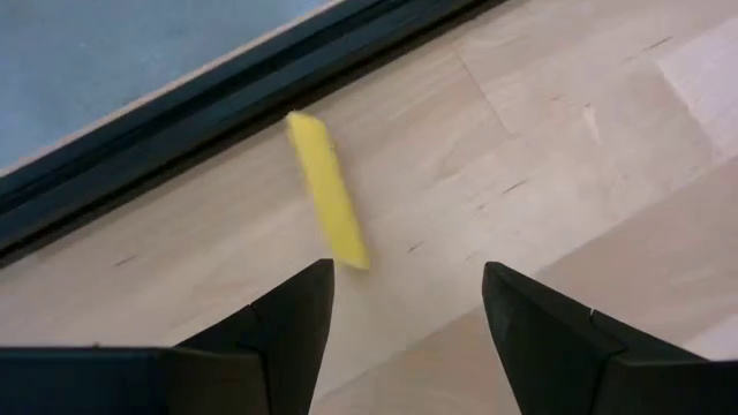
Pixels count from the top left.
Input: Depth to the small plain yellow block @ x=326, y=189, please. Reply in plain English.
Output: 14 centimetres from the camera.
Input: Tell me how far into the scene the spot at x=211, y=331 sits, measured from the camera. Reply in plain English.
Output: Maybe 6 centimetres.
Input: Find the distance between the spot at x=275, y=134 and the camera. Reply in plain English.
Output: It's 15 centimetres away.
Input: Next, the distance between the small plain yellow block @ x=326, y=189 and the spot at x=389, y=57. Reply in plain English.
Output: Around 6 centimetres.
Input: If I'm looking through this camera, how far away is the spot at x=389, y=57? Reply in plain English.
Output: Somewhere near 15 centimetres.
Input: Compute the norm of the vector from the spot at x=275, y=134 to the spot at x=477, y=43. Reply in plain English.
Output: Approximately 9 centimetres.
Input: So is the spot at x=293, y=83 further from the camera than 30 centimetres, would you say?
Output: No.
